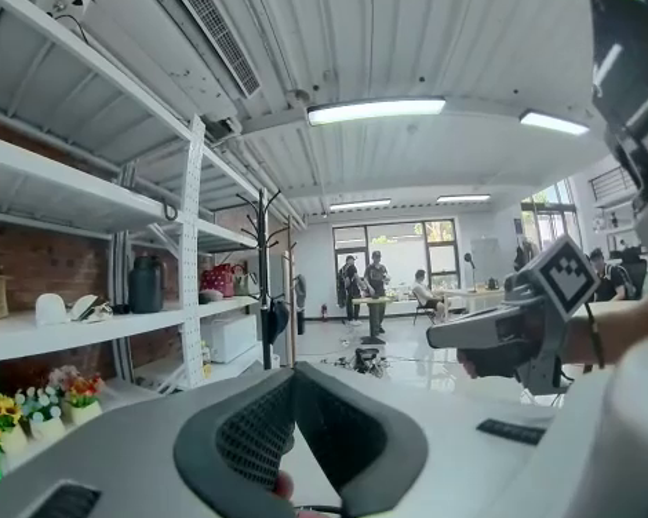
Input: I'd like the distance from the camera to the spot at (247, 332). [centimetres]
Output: ~142.2 cm
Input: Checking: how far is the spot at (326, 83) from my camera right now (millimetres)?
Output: ~1609 mm
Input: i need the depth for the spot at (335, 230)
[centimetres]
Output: ~556.2 cm
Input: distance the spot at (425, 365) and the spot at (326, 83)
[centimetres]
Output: ~323.9 cm
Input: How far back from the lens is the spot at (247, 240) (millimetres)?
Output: ~1377 mm
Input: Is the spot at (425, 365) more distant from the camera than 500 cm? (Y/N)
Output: N
